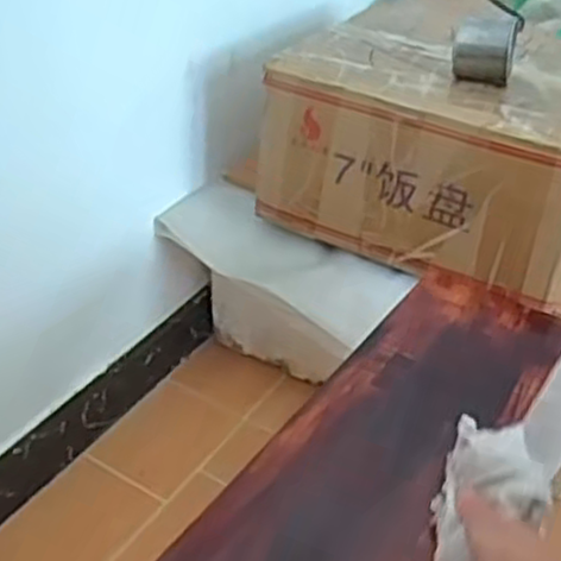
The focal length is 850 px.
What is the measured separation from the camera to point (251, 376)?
3.875ft

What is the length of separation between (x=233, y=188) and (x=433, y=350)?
449 millimetres

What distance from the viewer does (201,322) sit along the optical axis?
1.188 metres

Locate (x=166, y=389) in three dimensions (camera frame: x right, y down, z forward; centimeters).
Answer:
(-15.1, 14.4, 113.2)

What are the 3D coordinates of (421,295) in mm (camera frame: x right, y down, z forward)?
(128, 13, 781)

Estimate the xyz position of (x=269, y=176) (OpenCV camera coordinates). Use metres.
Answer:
(-0.013, -0.120, 0.976)

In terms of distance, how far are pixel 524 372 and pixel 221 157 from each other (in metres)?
0.540

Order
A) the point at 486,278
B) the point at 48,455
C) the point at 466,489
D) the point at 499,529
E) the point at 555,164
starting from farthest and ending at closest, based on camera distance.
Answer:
1. the point at 48,455
2. the point at 486,278
3. the point at 555,164
4. the point at 466,489
5. the point at 499,529

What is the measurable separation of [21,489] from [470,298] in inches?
21.21

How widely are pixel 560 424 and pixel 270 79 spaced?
1.550 feet

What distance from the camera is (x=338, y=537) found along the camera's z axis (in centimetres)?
56.7

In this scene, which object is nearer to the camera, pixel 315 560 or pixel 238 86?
pixel 315 560

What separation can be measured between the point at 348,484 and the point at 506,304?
25.4 centimetres

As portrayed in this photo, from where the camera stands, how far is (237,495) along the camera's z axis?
0.596 meters

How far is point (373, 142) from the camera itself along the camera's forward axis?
890 millimetres

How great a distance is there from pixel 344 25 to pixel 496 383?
0.533 m

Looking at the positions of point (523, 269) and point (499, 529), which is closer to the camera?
point (499, 529)

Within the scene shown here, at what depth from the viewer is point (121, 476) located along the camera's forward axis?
1043 millimetres

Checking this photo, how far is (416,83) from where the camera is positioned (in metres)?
0.900

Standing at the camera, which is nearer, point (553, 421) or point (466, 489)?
point (466, 489)

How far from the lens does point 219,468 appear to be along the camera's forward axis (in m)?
1.052

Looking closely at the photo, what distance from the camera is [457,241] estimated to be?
0.894 meters

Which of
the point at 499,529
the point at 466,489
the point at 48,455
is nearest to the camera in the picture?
the point at 499,529
